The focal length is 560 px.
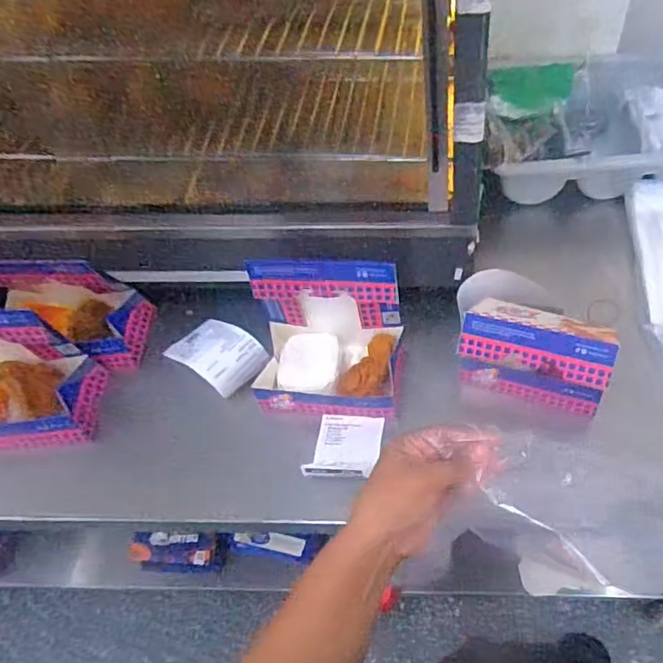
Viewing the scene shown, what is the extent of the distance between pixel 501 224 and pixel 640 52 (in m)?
0.406

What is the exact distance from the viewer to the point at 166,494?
1.070 m

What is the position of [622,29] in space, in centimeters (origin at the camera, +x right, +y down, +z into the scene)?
(49.6, -50.9, 93.4)

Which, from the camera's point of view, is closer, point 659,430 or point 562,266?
point 659,430

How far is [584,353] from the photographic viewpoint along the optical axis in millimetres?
575

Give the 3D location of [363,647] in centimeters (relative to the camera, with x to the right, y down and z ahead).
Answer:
(2.1, 21.4, 35.9)

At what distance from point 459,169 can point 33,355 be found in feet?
1.859

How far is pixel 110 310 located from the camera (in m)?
0.813

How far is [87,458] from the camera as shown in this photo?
3.152 feet

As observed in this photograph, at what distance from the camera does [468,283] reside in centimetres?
70.0

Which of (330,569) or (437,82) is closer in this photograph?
(330,569)

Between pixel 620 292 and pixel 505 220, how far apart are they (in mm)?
236

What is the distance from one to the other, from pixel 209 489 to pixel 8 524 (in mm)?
570

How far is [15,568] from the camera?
137.2 centimetres

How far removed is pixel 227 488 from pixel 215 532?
0.167 meters

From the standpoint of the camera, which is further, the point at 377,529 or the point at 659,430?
the point at 659,430

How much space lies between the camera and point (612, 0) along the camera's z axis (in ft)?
3.055

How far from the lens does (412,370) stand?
80.3 centimetres

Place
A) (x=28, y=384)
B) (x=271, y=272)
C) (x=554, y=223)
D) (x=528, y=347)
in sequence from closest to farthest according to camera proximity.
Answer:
(x=528, y=347), (x=271, y=272), (x=28, y=384), (x=554, y=223)

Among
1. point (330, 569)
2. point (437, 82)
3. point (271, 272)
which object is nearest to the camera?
point (330, 569)

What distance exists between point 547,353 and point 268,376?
348 millimetres

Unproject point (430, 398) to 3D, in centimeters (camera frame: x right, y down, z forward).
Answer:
(14.9, 10.0, 80.7)

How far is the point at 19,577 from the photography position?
1.374 metres
